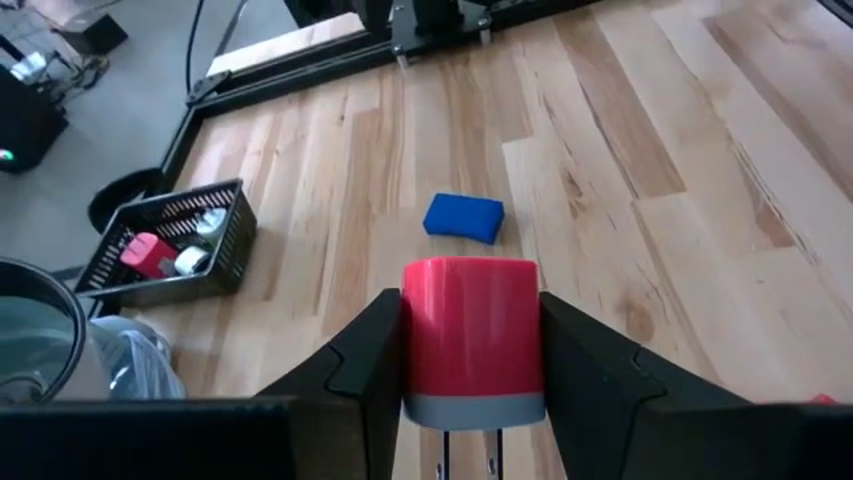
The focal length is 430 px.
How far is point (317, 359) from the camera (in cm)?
7.1
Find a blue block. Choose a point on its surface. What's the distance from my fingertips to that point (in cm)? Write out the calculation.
Where the fingertips would meet: pixel (469, 319), depth: about 11.0 cm
Blue block: pixel (463, 215), depth: about 36.0 cm
Ahead = object depth - fingertip depth = 36.0 - 11.0 = 25.0 cm
Right of the fingertips: about 1.8 cm
Down from the fingertips: about -4.2 cm
Total distance = sqrt(ahead^2 + right^2 + down^2) = sqrt(25.0^2 + 1.8^2 + (-4.2)^2) = 25.4 cm
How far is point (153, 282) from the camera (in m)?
0.372
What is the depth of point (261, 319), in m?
0.380
